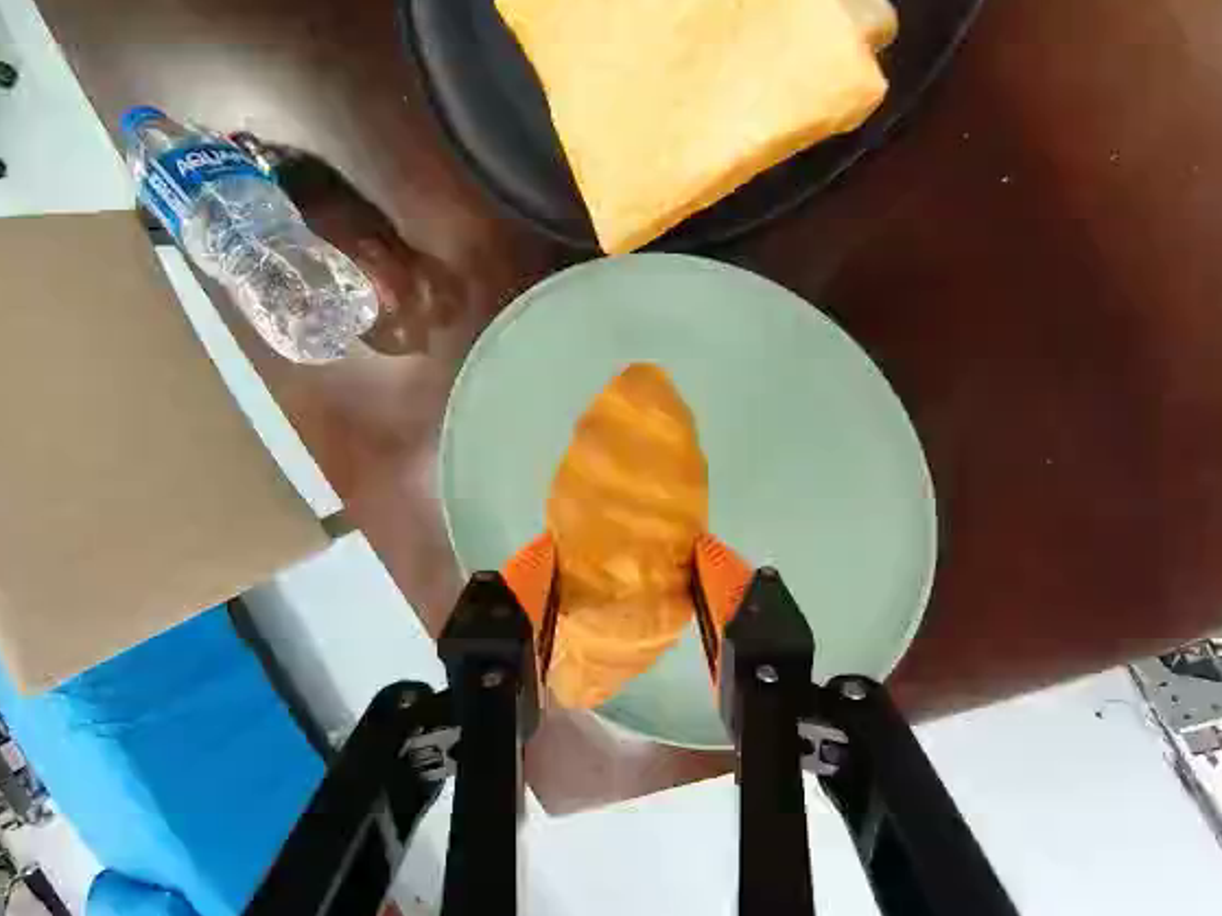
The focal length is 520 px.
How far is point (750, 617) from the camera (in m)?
0.14
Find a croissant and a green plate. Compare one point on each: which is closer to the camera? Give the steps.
Croissant: at (626, 497), depth ≈ 16.8 cm
Green plate: at (823, 429), depth ≈ 23.0 cm
Depths: 16.8 < 23.0
Answer: croissant
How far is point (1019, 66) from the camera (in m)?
0.18
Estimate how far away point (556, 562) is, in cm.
17.8
